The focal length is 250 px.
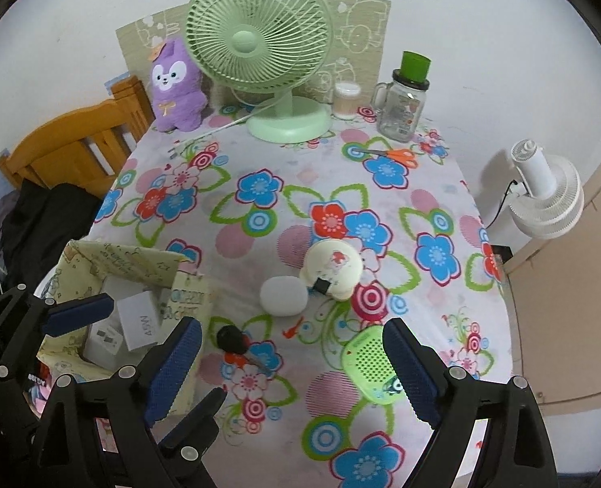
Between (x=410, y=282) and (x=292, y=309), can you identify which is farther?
(x=410, y=282)

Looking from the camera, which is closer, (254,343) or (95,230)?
(254,343)

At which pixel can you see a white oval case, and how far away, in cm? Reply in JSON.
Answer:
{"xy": [283, 296], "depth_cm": 27.7}

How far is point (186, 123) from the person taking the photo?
1.491 ft

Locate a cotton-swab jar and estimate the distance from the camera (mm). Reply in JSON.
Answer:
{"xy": [346, 100], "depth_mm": 447}

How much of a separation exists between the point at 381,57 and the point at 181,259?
1.811 feet

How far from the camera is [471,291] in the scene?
0.294 metres

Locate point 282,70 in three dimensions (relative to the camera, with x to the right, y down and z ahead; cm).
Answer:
(-2.2, -24.1, 28.3)

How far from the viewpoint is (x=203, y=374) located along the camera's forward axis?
0.795 ft

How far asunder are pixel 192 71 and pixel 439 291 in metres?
0.586

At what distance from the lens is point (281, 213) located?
13.99 inches

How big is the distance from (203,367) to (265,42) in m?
0.406

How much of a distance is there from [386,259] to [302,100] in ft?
1.285

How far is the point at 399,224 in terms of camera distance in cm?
34.9

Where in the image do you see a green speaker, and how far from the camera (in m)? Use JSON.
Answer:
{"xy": [370, 359], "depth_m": 0.249}

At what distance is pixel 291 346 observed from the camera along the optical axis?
0.263 meters

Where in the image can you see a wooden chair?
(79,145)

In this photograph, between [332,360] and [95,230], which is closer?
[332,360]

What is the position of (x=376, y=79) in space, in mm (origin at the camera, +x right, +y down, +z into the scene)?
(177, -380, 463)

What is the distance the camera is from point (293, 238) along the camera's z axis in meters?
0.334

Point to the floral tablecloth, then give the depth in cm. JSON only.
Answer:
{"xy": [261, 226], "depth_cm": 34.3}

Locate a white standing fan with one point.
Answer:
[544, 195]

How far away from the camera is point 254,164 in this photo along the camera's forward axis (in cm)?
41.0
